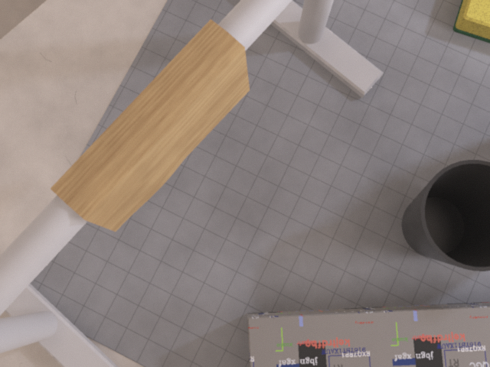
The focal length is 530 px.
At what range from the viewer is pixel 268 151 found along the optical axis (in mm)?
512

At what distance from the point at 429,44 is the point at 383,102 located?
0.252ft

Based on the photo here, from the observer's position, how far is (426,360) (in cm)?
42.6

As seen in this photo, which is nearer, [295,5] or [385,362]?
[385,362]

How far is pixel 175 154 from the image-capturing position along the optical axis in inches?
14.36

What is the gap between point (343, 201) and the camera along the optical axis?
50.3 cm

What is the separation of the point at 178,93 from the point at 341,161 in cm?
23.0

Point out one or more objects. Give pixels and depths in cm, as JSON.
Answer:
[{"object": "cup", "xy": [452, 216], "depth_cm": 49.6}]

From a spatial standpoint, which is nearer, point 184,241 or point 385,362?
point 385,362

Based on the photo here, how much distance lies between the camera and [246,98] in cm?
52.1

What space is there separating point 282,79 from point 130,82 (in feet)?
0.492

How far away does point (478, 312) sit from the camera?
43.2 centimetres

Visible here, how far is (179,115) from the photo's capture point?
0.324 meters

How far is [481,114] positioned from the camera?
20.36 inches

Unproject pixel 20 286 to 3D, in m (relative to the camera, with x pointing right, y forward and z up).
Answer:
(-0.132, 0.314, -0.061)

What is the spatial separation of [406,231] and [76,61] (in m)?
0.356

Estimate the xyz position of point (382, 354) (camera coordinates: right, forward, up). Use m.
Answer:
(0.110, 0.427, -0.137)

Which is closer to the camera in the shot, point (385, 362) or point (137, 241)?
point (385, 362)
